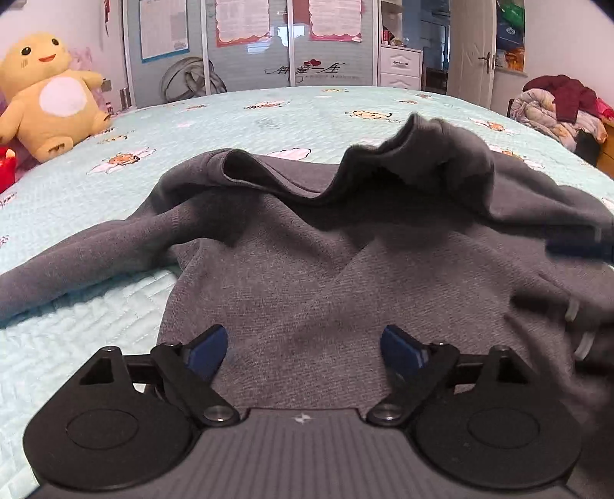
Depth ordering question: the surface at (115, 392) in front of the surface at (510, 224) relative to the camera? (Y/N)
=> Y
What's the distance between the surface at (138, 185) and the surface at (344, 120)? A rough figure will do.
=> 461 mm
What's the depth to the surface at (132, 392)? A rough figure will do.
=> 60 mm
In terms of distance to the camera, which is greater: the surface at (138, 185) or the surface at (344, 120)?
=> The surface at (344, 120)
what is distance of the surface at (231, 256) to the camera
A rough figure will do.
=> 192 mm
220 mm: is the surface at (238, 390) farther than that from the camera? (Y/N)
=> N
need distance the surface at (115, 392) to the surface at (510, 224)
A rough figure will do.
=> 278 mm
How far is the surface at (231, 256) located from the surface at (238, 390)? A rough figure will do.
=> 99 mm
